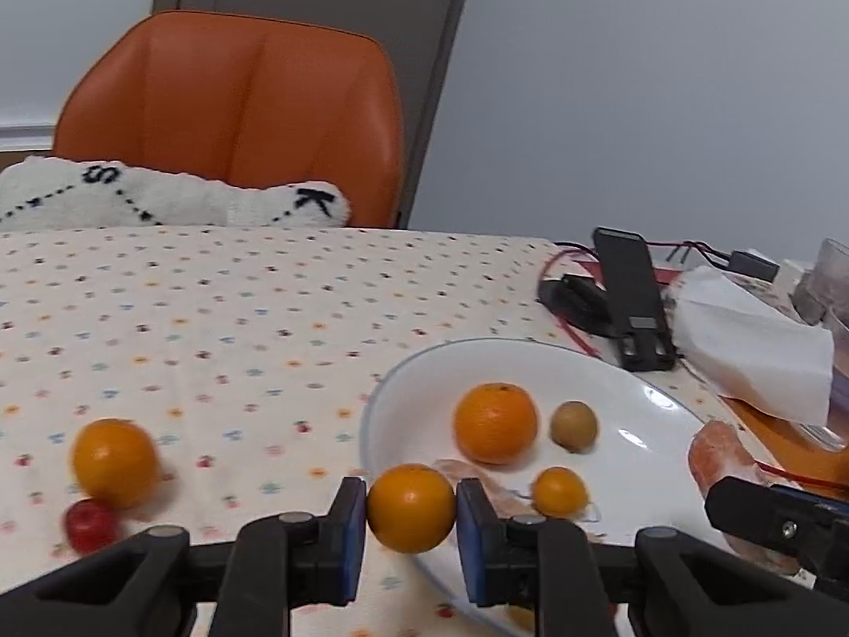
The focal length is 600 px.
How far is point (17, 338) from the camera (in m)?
0.292
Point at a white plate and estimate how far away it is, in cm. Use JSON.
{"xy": [636, 475], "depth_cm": 30.6}
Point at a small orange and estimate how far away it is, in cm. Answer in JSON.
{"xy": [494, 421], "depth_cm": 27.9}
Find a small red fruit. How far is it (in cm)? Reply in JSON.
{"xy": [89, 522], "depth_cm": 19.2}
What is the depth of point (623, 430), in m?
0.323
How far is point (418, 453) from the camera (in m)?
0.273
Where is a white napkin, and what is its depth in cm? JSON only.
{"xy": [766, 359], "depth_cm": 39.6}
